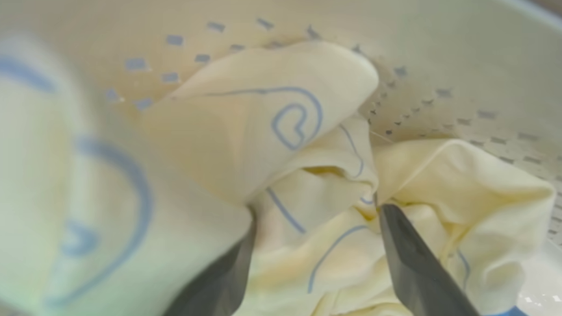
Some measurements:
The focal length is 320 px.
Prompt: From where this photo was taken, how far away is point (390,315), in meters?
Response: Estimated at 0.155 m.

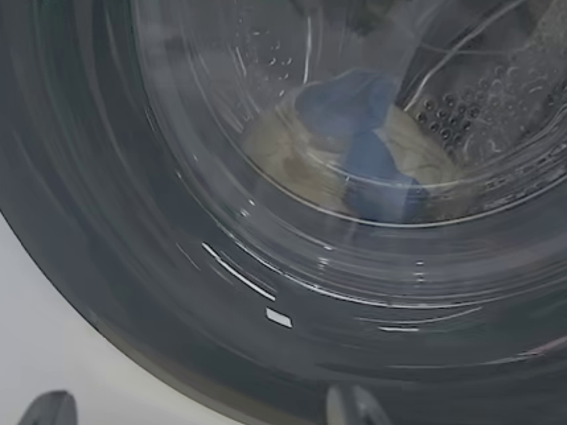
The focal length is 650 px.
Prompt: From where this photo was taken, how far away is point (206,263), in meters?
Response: Estimated at 0.363 m.

